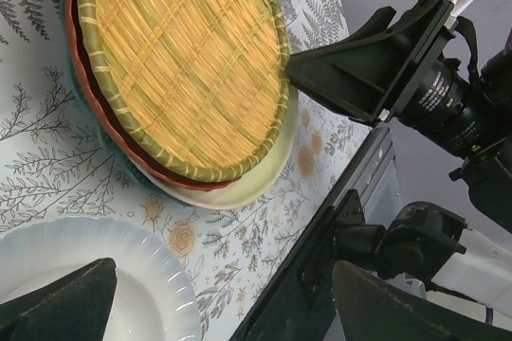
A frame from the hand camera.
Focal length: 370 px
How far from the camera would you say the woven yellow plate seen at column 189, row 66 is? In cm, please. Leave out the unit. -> 24.8
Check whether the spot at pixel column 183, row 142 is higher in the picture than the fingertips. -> yes
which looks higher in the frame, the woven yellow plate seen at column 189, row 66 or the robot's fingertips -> the woven yellow plate seen at column 189, row 66
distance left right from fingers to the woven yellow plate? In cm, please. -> 2.5 to the left
